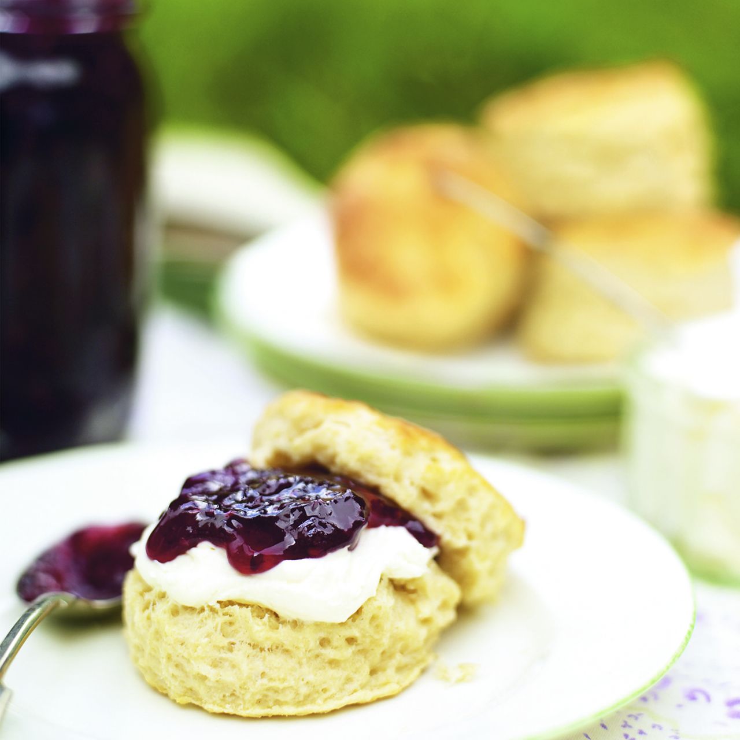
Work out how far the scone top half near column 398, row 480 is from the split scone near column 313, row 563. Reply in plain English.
Estimated: 0.030 m.
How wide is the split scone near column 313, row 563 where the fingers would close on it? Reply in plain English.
Around 0.063 m across.
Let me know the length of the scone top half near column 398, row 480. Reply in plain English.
Probably 0.062 m.
